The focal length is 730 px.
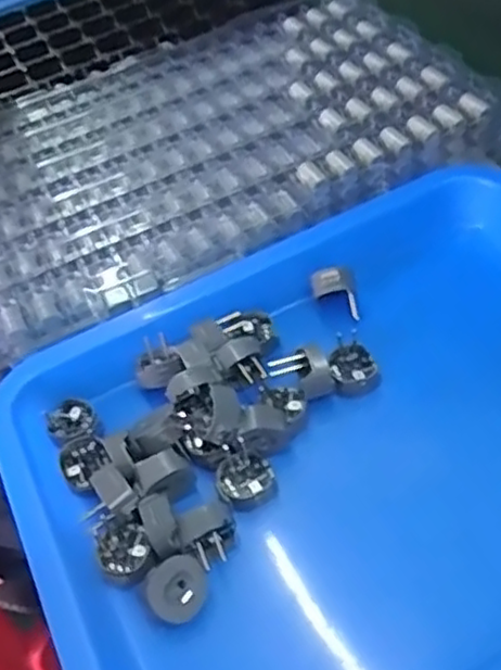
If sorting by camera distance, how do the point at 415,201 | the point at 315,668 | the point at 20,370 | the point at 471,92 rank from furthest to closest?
the point at 471,92, the point at 415,201, the point at 20,370, the point at 315,668

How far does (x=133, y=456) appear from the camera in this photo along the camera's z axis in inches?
14.22

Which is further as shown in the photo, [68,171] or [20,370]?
[68,171]

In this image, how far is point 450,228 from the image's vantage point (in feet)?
1.41

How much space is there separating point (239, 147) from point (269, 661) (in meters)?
0.32

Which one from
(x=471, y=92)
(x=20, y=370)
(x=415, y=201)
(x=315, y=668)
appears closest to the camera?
(x=315, y=668)

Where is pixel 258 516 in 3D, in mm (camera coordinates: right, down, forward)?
(4, 87, 348)

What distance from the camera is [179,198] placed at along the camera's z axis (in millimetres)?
461

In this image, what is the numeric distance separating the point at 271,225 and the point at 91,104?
0.20 metres

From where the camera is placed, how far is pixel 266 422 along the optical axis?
14.07 inches

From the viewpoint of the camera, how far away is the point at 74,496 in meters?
0.36

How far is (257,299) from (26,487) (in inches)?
6.34

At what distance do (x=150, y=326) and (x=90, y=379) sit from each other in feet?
0.14

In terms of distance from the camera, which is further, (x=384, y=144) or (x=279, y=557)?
(x=384, y=144)

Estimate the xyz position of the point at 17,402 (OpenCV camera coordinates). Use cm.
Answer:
(-12.2, 3.5, 38.2)

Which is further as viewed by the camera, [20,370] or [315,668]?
[20,370]

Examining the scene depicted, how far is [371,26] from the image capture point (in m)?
0.55

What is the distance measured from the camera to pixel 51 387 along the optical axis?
394mm

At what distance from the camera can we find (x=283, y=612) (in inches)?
12.49

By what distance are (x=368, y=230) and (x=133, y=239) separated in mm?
141

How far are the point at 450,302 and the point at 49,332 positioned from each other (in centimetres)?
23.1

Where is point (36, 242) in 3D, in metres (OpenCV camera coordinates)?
(-0.134, -0.058, 0.459)

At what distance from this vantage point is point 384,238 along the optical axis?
428mm
